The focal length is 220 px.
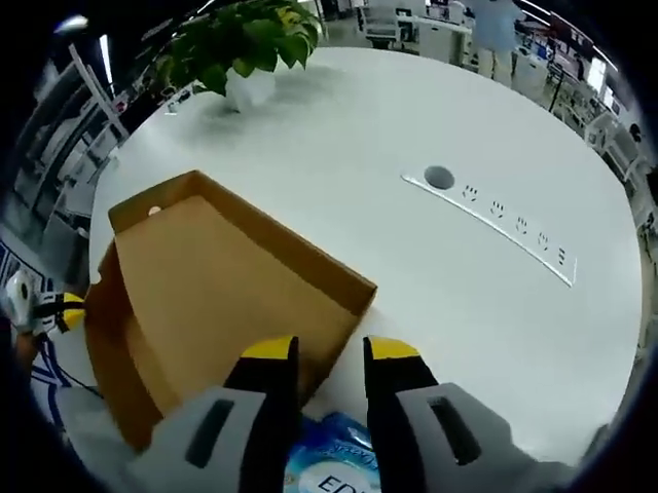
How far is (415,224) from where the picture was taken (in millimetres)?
220

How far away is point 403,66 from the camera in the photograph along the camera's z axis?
435 millimetres

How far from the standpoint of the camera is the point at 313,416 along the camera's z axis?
0.15m

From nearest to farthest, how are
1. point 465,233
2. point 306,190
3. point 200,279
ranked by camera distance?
point 200,279
point 465,233
point 306,190

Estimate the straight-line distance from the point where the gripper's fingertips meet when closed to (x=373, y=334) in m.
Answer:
0.07

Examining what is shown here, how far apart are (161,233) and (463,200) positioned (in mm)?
368

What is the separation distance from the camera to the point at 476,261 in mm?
189

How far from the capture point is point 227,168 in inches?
12.65

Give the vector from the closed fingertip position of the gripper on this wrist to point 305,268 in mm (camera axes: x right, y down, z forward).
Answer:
(-33, -32, 63)

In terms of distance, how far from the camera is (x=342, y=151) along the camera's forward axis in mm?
289

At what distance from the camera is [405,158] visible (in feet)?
0.87

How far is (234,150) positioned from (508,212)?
1.454 ft

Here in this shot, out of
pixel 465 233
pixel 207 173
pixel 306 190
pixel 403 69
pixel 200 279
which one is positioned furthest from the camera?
pixel 403 69

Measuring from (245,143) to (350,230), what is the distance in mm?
272

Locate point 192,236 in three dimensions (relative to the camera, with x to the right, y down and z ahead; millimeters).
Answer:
(-158, -7, 214)

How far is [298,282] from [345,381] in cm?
10.2

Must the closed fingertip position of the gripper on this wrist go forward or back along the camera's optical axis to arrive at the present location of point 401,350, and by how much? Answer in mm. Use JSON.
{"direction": "back", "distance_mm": 40}

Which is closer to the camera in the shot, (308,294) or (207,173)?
(308,294)

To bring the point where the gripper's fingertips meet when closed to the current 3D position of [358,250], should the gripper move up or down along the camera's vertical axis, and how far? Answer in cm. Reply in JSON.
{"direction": "up", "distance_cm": 4.8}

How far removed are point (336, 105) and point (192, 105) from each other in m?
0.67

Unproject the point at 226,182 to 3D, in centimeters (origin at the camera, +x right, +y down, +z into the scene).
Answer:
(-16.3, -9.5, 30.6)

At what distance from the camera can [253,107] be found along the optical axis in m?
0.42

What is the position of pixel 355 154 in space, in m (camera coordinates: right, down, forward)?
(0.035, -0.122, 0.281)

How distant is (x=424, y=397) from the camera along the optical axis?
5.3 cm

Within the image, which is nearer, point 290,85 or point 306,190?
point 306,190

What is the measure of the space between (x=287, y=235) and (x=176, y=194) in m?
0.21
